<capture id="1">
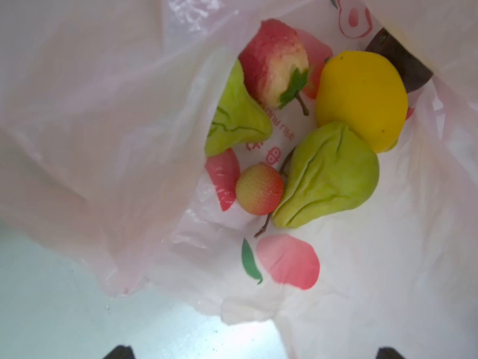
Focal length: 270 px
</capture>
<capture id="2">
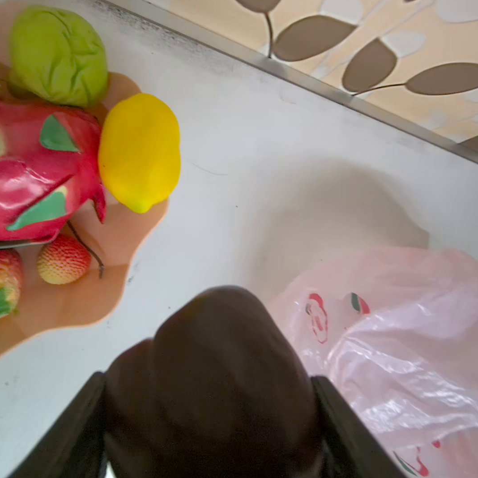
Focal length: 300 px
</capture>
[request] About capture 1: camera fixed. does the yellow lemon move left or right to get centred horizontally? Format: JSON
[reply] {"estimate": "left"}
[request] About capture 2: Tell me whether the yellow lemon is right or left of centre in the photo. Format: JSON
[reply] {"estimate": "left"}
